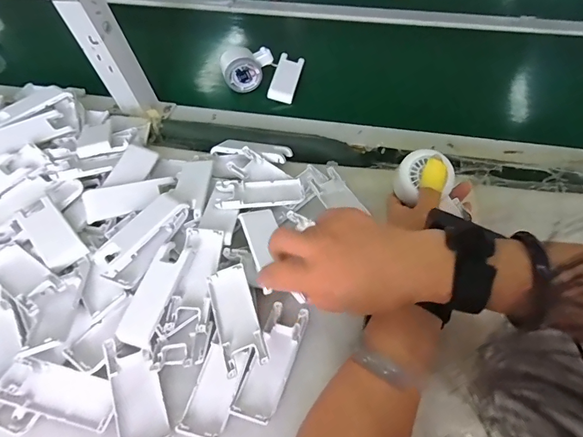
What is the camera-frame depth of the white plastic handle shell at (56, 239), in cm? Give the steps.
Edge pixels: (30, 207), (72, 265)
True size parallel to the image plane ≈ 7.9 cm
Size in pixels = √((72 − 30)² + (265 − 207)²) = 72 px
Focal length ≈ 410 px
Distance = focal length × true size / size in pixels = 410 × 7.9 / 72 = 45.0 cm
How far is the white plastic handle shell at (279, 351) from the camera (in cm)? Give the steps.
Edge pixels: (296, 302), (248, 419)
True size parallel to the image plane ≈ 12.2 cm
Size in pixels = √((296 − 248)² + (419 − 302)²) = 126 px
Distance = focal length × true size / size in pixels = 410 × 12.2 / 126 = 39.7 cm
